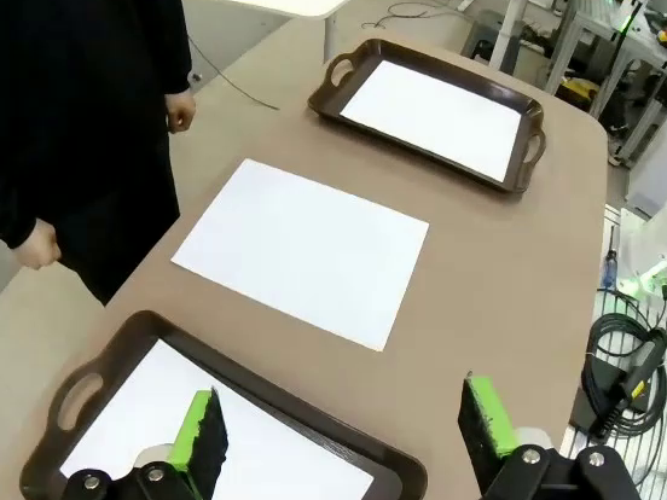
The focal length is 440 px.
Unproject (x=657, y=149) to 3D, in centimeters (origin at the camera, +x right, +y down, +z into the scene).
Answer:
(156.2, -48.5, 164.4)

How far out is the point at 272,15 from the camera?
2.543 metres

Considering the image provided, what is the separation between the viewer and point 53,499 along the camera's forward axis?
0.373 metres

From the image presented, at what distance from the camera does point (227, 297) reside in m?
0.539

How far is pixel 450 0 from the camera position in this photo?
2.874 m

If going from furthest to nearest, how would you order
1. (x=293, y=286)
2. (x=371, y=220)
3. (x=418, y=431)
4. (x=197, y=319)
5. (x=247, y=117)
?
(x=247, y=117) → (x=371, y=220) → (x=293, y=286) → (x=197, y=319) → (x=418, y=431)

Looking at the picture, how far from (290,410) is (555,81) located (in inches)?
82.94

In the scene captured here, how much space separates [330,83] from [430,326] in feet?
1.544

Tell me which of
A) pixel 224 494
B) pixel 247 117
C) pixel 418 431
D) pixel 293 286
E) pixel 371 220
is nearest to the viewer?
pixel 224 494

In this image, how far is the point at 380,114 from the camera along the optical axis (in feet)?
2.425

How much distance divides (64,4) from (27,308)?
4.685 feet

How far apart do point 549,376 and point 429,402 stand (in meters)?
0.173

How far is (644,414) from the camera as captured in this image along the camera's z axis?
59.9cm

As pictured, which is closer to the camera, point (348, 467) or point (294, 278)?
point (348, 467)

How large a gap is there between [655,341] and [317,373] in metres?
0.626

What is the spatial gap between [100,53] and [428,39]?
241.4 cm

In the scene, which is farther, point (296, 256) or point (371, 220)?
point (371, 220)

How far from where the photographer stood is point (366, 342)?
522 millimetres

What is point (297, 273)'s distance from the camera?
566 millimetres

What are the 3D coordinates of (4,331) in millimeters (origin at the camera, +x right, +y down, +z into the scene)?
(-1301, 322, 1358)

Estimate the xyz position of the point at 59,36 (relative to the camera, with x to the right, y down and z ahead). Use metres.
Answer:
(-0.364, -0.290, 0.454)

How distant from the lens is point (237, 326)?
51.9 centimetres
